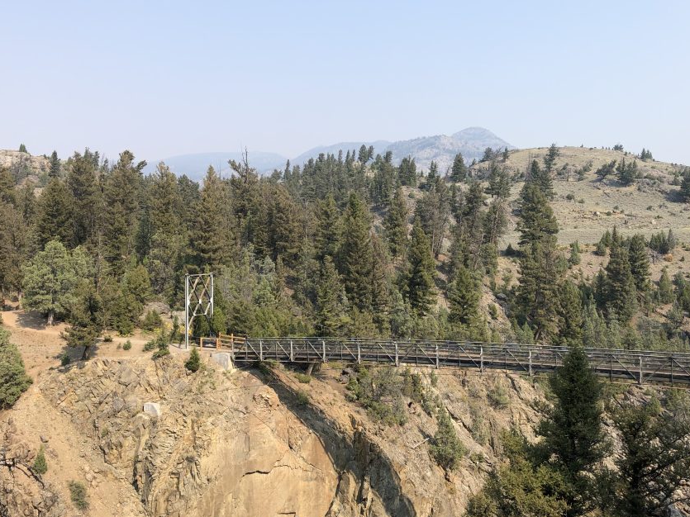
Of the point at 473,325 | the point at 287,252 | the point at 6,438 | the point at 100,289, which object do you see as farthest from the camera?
the point at 287,252

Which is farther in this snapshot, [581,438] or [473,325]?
[473,325]

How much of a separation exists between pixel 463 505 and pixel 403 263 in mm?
35306

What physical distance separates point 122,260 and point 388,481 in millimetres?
37994

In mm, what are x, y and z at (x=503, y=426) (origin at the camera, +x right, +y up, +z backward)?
(14428, -15283, -46534)

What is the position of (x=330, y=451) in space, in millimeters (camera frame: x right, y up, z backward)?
(-1010, -13253, -35442)

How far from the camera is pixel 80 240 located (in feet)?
198

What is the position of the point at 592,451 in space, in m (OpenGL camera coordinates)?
(10.38, -8.10, -21.44)

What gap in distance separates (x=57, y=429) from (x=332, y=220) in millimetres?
38272

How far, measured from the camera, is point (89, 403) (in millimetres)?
35604

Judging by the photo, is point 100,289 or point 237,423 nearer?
point 237,423

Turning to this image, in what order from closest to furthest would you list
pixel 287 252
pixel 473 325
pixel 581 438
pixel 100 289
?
pixel 581 438 → pixel 100 289 → pixel 473 325 → pixel 287 252

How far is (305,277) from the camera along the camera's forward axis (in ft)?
203

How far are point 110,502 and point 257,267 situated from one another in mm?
33053

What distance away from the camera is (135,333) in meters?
43.3

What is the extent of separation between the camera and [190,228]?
6461 centimetres

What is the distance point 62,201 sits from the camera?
55.5 metres

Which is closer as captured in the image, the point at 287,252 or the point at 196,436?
the point at 196,436

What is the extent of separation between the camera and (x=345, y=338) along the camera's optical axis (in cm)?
3916

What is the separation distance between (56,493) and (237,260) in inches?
1332

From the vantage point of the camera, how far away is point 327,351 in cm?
3585

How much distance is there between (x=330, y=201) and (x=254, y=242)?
36.1ft

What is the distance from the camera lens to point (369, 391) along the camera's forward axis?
130 feet
